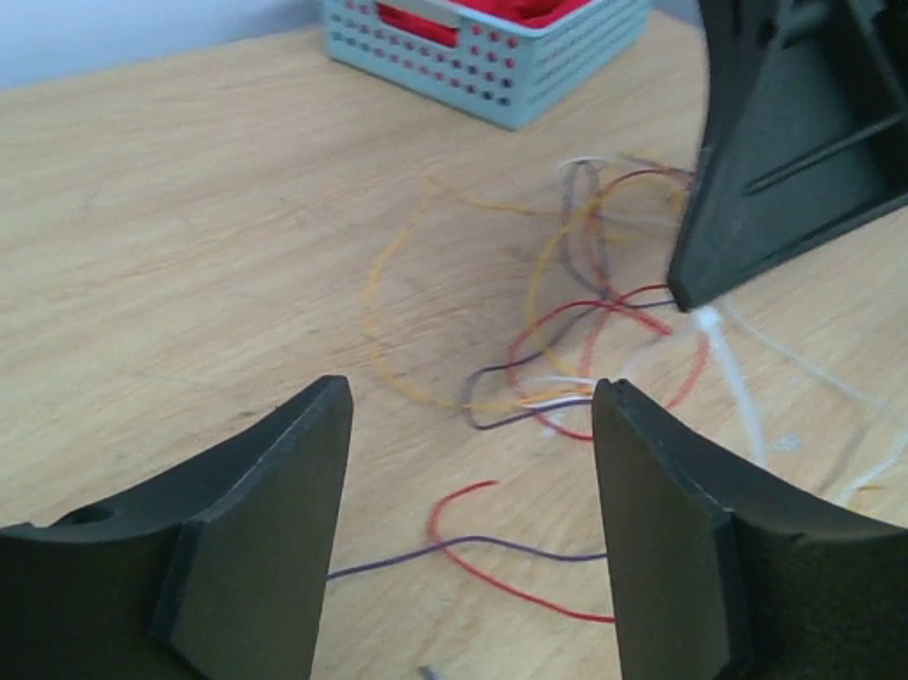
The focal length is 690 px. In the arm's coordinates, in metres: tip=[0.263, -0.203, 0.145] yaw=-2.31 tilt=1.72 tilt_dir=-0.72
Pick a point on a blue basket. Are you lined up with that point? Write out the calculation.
Blue basket: pixel (507, 70)
Going straight down, the gripper lands at: (413, 662)
Gap right in the image: about 0.044 m
Gap up in the image: about 0.394 m
Image right, in the arm's axes = (cos(yaw), sin(yaw)) = (cos(-2.31), sin(-2.31)) = (-0.674, -0.739)
Image up, in the arm's axes = (-sin(yaw), cos(yaw)) = (0.739, -0.674)
Move = gap right * image right + gap up * image up = 0.044 * (-0.674, -0.739) + 0.394 * (0.739, -0.674) = (0.262, -0.298) m
Target = tip + move = (0.263, -0.203) + (0.262, -0.298) = (0.525, -0.501) m
Length of the move = sqrt(0.262^2 + (-0.298)^2) = 0.397 m
Lined up (within 0.02 m)? 0.397 >= 0.02, so no
